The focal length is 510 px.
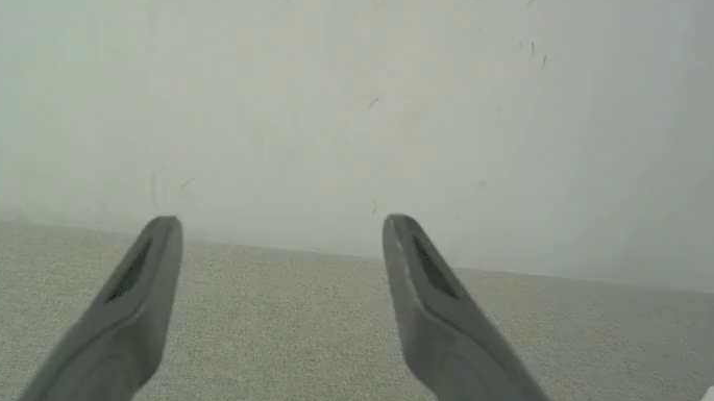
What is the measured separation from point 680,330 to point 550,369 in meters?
0.160

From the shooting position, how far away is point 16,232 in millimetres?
415

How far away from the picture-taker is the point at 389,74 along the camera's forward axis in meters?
0.559

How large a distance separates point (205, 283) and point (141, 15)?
0.947ft

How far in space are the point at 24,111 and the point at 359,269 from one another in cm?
39.6

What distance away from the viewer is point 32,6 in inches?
18.32

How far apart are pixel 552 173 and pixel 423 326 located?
607 millimetres

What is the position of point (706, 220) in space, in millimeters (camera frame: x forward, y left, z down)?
(719, -457, 25)

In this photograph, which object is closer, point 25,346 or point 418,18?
point 25,346

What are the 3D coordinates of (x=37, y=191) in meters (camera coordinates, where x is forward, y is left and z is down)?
(0.552, 0.367, -0.009)

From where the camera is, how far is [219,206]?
1.956ft

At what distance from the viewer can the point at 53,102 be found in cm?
51.1

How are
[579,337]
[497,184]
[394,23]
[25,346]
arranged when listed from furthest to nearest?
1. [497,184]
2. [394,23]
3. [579,337]
4. [25,346]

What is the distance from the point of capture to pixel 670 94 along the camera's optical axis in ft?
2.058

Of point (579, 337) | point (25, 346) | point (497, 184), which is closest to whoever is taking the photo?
point (25, 346)

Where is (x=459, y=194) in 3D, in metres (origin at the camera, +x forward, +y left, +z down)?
(0.641, -0.122, -0.009)

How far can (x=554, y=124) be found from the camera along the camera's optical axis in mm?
620

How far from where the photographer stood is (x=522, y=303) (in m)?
0.448

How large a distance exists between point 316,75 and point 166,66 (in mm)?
160

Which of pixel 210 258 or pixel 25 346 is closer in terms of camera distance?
pixel 25 346

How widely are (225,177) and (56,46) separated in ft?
0.744

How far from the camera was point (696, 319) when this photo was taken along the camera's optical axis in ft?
1.576

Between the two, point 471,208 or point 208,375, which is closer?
point 208,375
